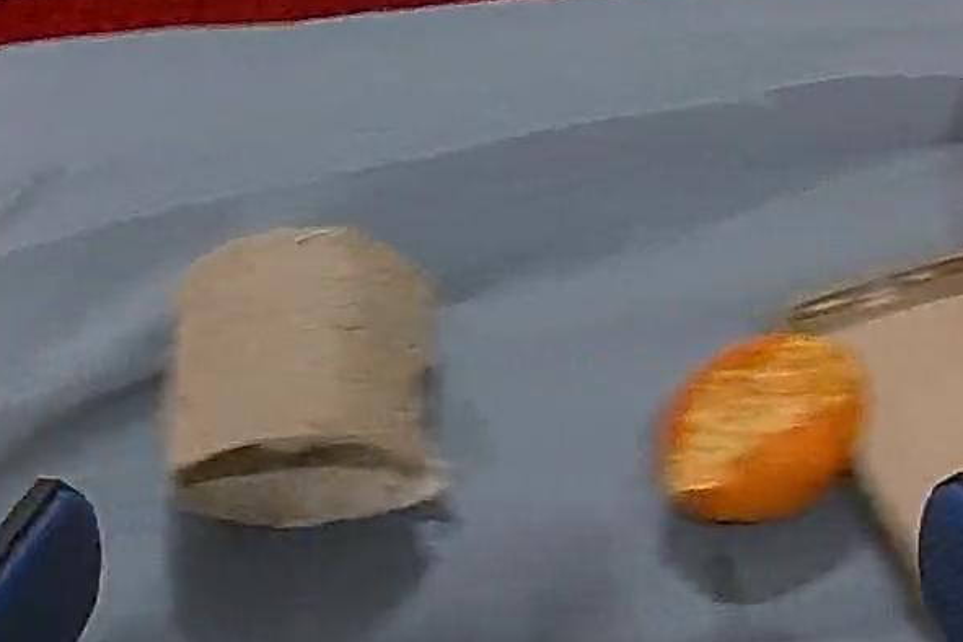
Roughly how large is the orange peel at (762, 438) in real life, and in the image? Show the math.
Actual span ≈ 3.8 cm
Edges: (762, 334), (762, 522)
Apparent span = 522 - 334 = 188 px
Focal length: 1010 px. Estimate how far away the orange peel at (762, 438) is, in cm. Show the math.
Distance = focal length · actual span / apparent span = 1010 · 3.8 / 188 = 20.4 cm
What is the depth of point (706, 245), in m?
0.259
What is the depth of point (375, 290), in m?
0.203
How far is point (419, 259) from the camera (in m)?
0.246
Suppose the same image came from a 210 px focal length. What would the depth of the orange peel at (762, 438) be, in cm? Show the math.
Distance = focal length · actual span / apparent span = 210 · 3.8 / 188 = 4.2 cm
